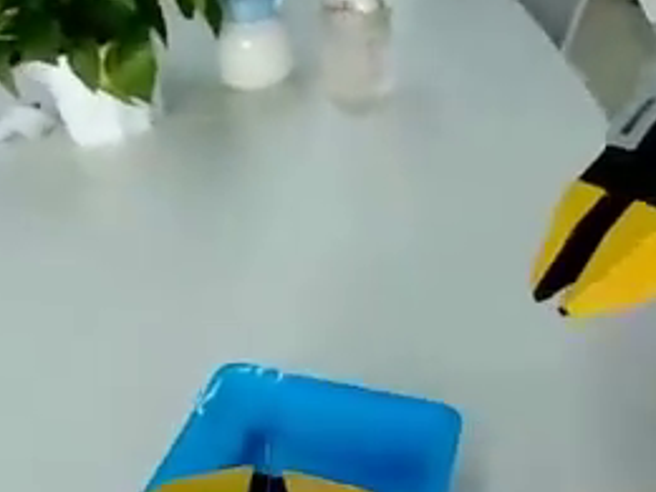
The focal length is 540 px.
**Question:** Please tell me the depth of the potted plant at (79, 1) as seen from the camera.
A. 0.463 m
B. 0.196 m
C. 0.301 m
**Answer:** A.

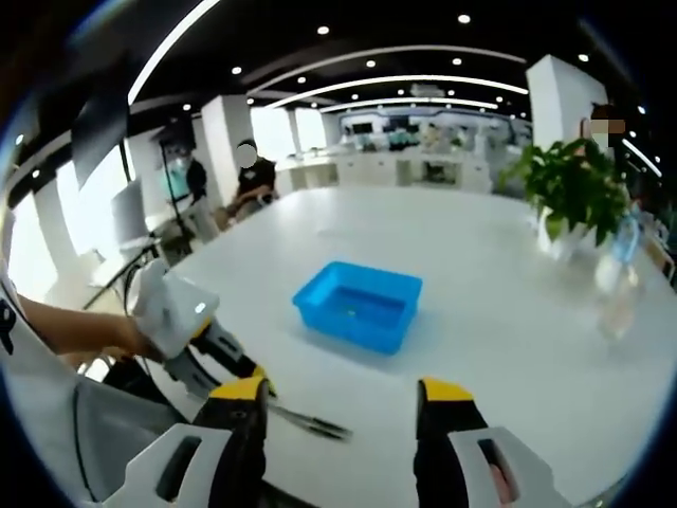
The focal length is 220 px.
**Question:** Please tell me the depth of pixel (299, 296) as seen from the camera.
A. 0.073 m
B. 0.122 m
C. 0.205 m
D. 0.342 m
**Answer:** D.

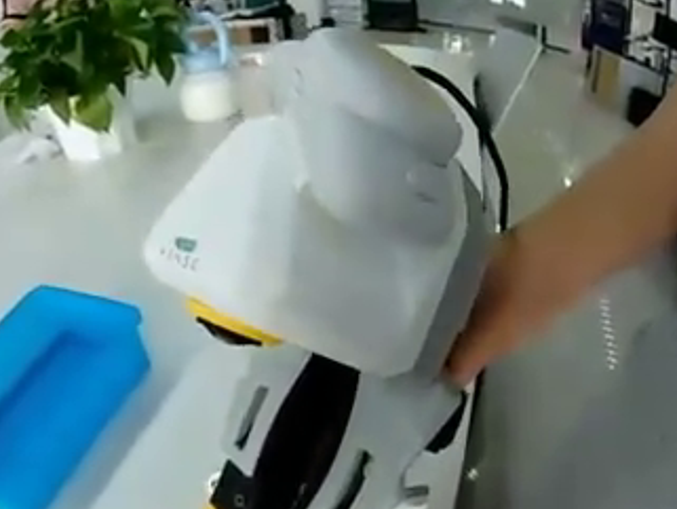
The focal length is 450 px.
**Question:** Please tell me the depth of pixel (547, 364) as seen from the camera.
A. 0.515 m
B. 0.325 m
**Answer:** B.

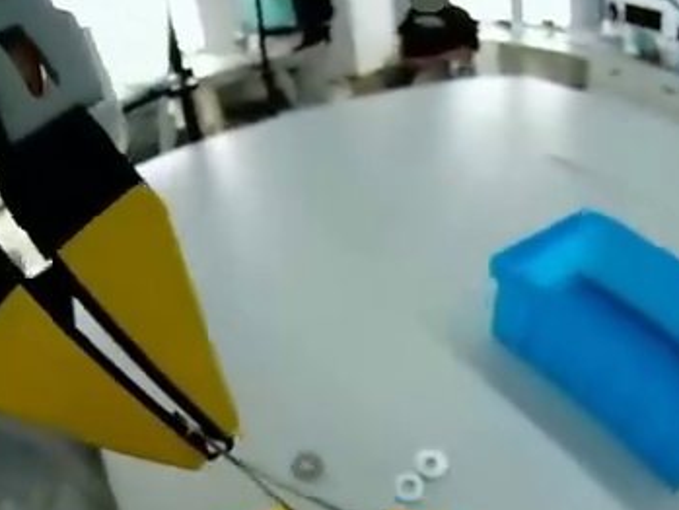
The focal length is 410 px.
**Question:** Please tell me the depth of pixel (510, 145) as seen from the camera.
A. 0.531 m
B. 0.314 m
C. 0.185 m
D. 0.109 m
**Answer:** A.

